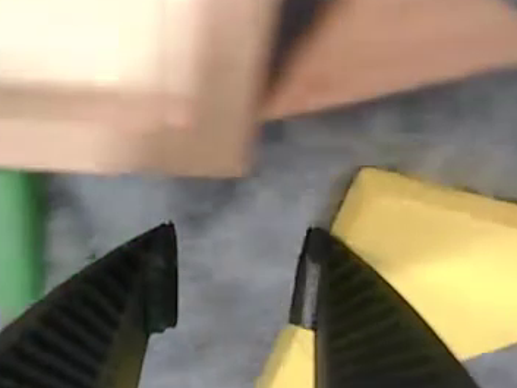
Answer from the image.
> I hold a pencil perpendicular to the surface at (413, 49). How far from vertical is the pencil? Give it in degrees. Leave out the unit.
3
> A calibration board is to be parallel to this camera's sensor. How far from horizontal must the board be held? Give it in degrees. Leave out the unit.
38
